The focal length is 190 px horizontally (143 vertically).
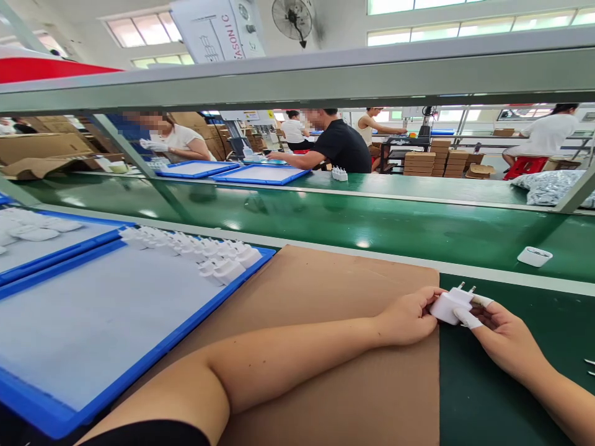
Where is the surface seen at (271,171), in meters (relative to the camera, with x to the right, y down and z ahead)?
(-0.142, -0.422, 1.321)

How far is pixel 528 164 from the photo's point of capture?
72.35 inches

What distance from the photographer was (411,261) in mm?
386

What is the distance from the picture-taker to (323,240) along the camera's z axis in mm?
1934

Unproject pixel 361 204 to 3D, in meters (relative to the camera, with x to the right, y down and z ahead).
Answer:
(0.457, -0.187, 1.361)

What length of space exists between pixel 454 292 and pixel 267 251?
406 millimetres

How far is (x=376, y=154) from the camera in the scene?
8.992ft

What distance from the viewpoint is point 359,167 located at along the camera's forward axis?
1068mm

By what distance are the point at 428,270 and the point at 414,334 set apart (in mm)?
191

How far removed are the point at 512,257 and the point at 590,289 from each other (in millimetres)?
186

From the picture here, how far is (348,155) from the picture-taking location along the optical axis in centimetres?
103.1

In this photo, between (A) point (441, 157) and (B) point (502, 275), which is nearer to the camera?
(B) point (502, 275)

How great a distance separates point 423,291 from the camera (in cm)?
25.6

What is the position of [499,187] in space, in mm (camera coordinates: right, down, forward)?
(893, -222, 643)

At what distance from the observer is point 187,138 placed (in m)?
1.779

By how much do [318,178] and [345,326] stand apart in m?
1.017

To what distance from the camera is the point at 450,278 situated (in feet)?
1.045

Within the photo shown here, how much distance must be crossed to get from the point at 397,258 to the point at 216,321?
1.235ft

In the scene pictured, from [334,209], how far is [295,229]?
0.653 meters
